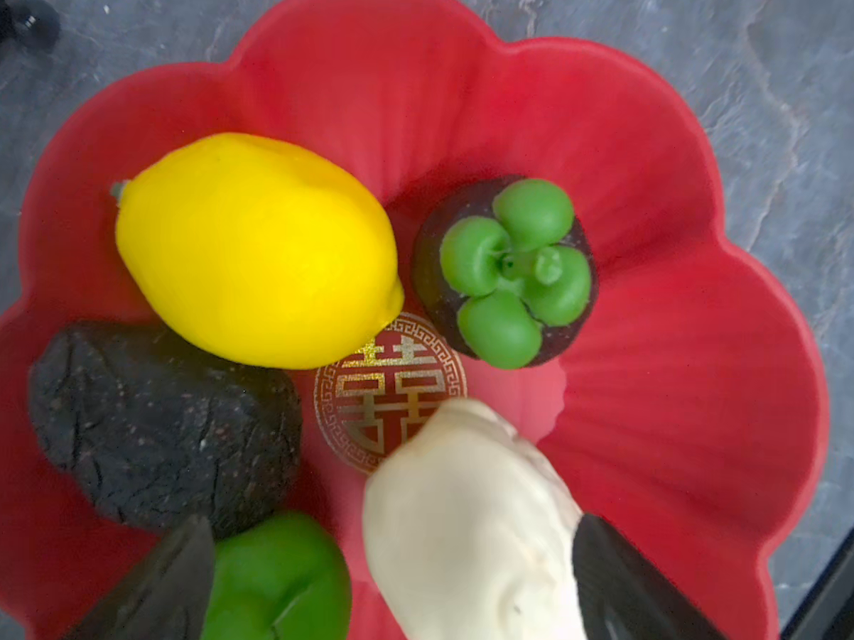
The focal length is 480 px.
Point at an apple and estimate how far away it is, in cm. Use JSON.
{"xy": [274, 636], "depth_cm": 12.8}
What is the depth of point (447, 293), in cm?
14.3
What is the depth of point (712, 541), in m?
0.147
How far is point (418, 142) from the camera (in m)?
0.181
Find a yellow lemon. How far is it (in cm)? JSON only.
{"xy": [255, 239], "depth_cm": 12.7}
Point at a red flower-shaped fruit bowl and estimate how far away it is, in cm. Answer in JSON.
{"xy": [672, 416], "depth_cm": 16.6}
